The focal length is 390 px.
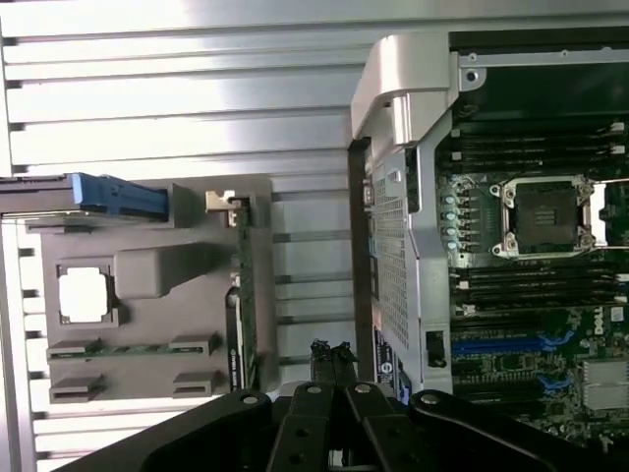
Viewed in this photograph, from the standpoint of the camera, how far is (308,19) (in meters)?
0.366

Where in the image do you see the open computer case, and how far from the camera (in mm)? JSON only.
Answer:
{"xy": [393, 246], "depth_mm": 260}

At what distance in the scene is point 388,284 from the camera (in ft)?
0.936

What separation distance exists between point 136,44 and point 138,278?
0.854 ft

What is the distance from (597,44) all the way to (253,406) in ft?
0.816

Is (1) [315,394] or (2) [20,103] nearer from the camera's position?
(1) [315,394]

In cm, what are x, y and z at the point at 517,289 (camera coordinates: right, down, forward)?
(19.0, 4.6, 35.8)

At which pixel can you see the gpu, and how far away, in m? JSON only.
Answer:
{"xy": [245, 295], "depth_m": 0.301}

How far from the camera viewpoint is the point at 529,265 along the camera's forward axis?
1.173ft

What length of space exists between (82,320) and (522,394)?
41.6 centimetres

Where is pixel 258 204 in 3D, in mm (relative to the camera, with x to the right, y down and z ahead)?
(-50, -33, 351)

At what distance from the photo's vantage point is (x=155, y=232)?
1.193 ft

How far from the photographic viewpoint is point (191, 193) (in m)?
0.366

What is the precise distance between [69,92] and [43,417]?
0.316m

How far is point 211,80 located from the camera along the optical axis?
368 millimetres

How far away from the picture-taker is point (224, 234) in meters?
0.368

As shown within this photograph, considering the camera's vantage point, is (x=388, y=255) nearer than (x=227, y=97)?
Yes

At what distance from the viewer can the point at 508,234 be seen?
0.356 metres

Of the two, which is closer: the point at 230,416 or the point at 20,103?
the point at 230,416
